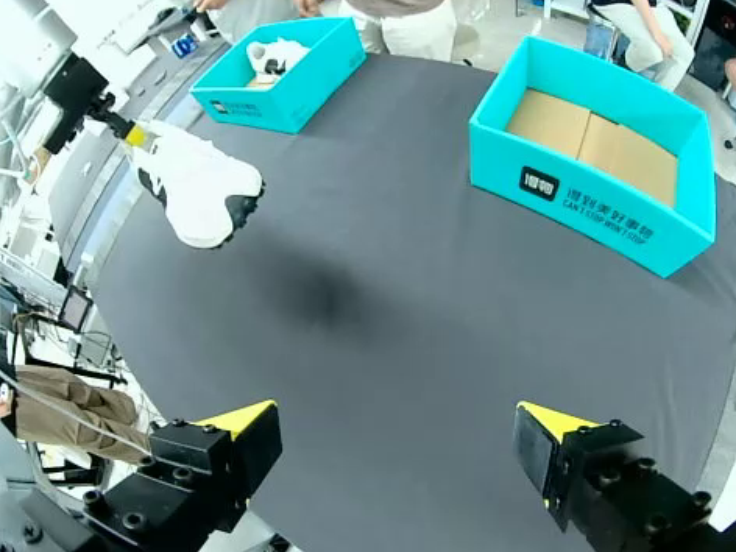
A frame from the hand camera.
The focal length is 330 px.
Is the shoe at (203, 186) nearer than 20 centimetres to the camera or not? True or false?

False.

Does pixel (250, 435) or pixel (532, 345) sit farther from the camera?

Pixel (532, 345).

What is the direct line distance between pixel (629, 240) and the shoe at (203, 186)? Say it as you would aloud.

Fifty-four centimetres.

